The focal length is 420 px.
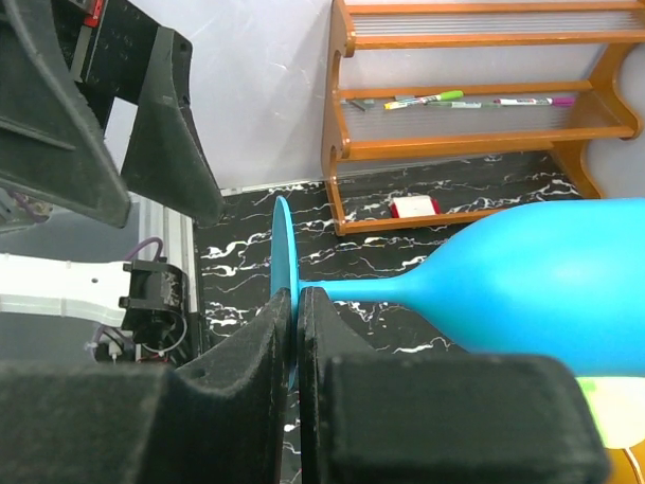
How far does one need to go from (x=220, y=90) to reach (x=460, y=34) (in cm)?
35.7

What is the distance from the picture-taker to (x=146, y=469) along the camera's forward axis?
3.4 cm

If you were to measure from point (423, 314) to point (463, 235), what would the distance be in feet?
0.12

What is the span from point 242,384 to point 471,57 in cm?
73.6

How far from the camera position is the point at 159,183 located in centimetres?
24.6

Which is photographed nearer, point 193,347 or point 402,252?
point 193,347

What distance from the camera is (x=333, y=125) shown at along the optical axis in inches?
25.34

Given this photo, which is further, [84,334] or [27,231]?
[27,231]

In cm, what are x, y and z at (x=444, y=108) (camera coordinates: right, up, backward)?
(19.7, 21.6, -67.6)

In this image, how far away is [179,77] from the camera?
0.25 m

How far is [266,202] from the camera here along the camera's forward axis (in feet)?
2.44

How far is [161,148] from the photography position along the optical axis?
244 mm

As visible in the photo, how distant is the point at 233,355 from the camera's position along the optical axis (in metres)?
0.08

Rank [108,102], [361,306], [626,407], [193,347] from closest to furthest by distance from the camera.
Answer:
[108,102] < [626,407] < [193,347] < [361,306]

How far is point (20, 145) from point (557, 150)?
0.90 m

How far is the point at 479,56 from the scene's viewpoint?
675mm

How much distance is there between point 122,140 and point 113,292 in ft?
1.06

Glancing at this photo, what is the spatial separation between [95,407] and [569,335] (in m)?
0.17

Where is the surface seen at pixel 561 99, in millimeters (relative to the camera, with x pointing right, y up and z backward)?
(406, 242, -704)

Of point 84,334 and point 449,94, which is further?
point 449,94

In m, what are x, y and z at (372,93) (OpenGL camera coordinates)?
(0.081, 0.241, -0.679)

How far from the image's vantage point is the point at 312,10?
0.57m

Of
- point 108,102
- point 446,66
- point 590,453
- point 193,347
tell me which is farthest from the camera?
point 446,66
